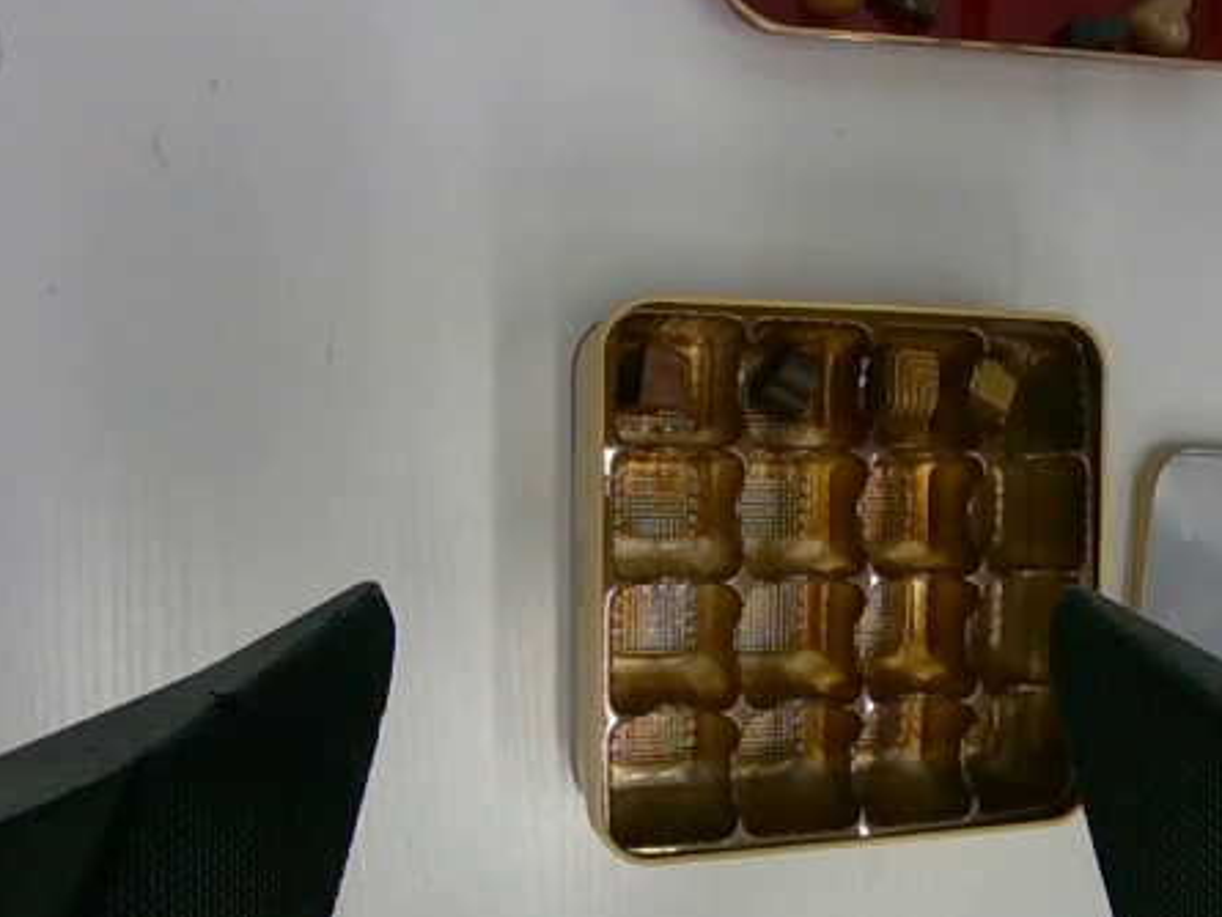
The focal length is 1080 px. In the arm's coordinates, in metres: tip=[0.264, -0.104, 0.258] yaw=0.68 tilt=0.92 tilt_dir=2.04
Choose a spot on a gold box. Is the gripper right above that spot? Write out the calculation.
Gold box: at (589, 586)
Spot straight below the gripper: (548, 541)
Gap right in the picture ≈ 0.010 m
Gap up in the picture ≈ -0.013 m
Picture right, in the arm's axes = (cos(yaw), sin(yaw)) = (cos(0.68), sin(0.68)) = (0.778, 0.629)
Picture up, in the arm's axes = (-sin(yaw), cos(yaw)) = (-0.629, 0.778)
Move = gap right × picture right + gap up × picture up = 0.010 × (0.778, 0.629) + (-0.013) × (-0.629, 0.778) = (0.016, -0.004) m
New position = tip + move = (0.264, -0.104) + (0.016, -0.004) = (0.280, -0.108) m
Length of the move = √(0.016² + (-0.004)²) = 0.016 m
Lined up (within 0.02 m)? 0.016 < 0.02, so yes
